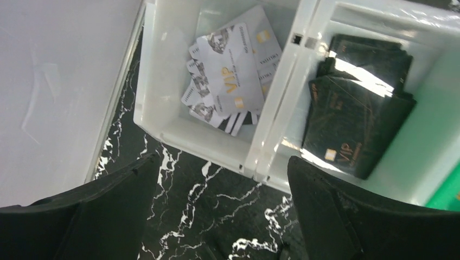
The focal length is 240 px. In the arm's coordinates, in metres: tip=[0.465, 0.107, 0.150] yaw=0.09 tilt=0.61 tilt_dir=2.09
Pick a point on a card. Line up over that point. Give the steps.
Card: pixel (227, 57)
Going straight down, the gripper lands at: (253, 116)
Gap right in the image ~ -0.029 m
Gap up in the image ~ 0.061 m
Image right, in the arm's axes = (cos(yaw), sin(yaw)) = (cos(0.09), sin(0.09)) = (0.996, 0.090)
Image up, in the arm's axes = (-sin(yaw), cos(yaw)) = (-0.090, 0.996)
Move = gap right * image right + gap up * image up = -0.029 * (0.996, 0.090) + 0.061 * (-0.090, 0.996) = (-0.034, 0.058) m
New position = tip + move = (0.465, 0.107) + (-0.034, 0.058) = (0.431, 0.165) m
Distance to move = sqrt((-0.034)**2 + 0.058**2) = 0.067 m
Lined up already (within 0.02 m)? 0.067 >= 0.02, so no
